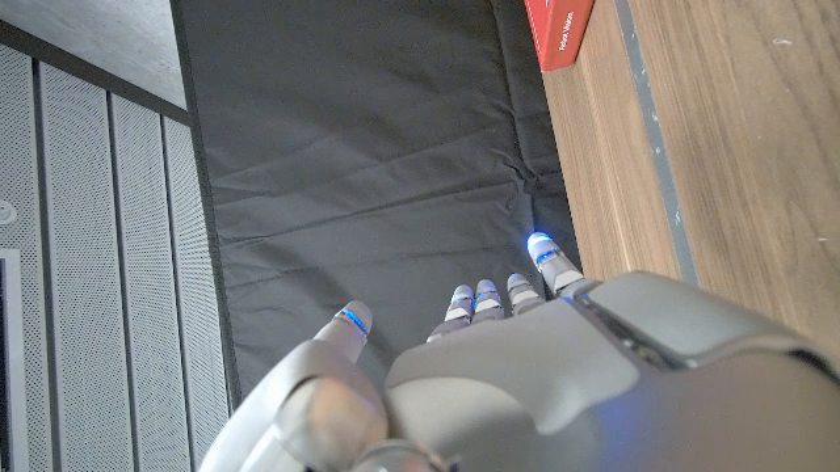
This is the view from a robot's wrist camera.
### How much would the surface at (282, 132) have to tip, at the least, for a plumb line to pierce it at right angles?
88 degrees

